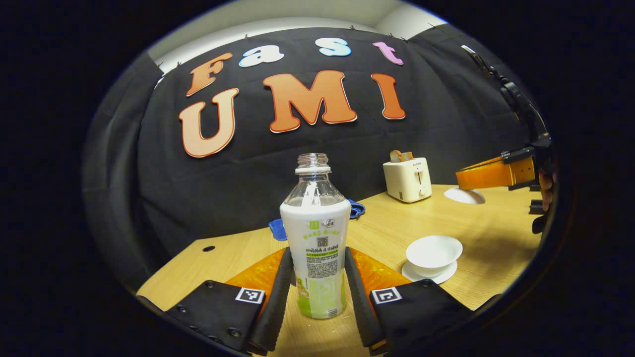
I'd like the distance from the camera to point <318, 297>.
Approx. 4.2 in
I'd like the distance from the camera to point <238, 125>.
Approx. 19.1 in
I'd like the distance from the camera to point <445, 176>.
Approx. 24.4 in
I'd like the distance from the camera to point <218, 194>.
Approx. 19.5 in
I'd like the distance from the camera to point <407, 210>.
Approx. 16.8 in
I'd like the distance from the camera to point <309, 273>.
Approx. 4.1 in
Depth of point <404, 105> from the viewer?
Approx. 23.8 in
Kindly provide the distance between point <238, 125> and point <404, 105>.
Approx. 29.5 in
